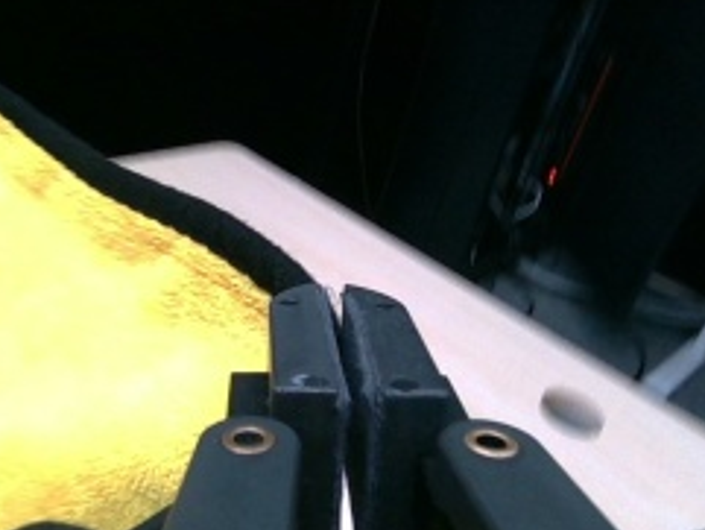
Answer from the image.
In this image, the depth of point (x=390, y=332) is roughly 9 cm.
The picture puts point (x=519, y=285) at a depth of 220 cm.
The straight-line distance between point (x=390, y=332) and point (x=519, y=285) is 218 cm.
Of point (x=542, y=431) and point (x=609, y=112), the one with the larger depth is point (x=609, y=112).
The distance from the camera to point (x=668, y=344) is 212 cm.
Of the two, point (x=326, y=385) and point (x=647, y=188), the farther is point (x=647, y=188).
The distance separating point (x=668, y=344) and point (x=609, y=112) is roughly 74 cm.
